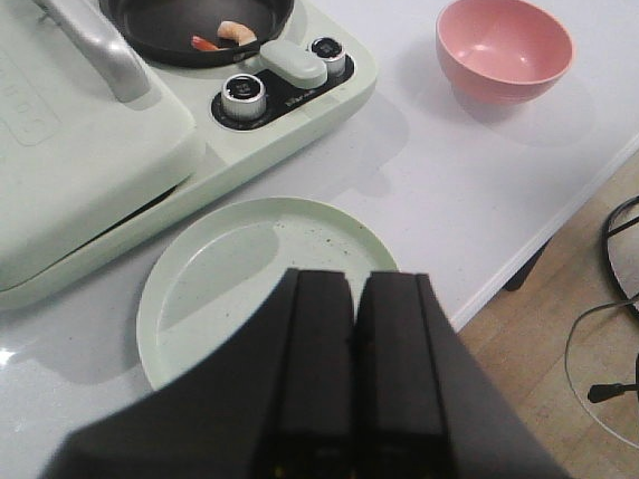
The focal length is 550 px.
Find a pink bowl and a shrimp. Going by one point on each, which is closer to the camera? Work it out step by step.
Pink bowl: at (505, 51), depth ≈ 58.8 cm
Shrimp: at (235, 31), depth ≈ 48.6 cm
Depths: 48.6 < 58.8
Answer: shrimp
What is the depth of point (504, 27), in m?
0.587
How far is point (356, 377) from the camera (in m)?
0.084
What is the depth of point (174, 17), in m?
0.500
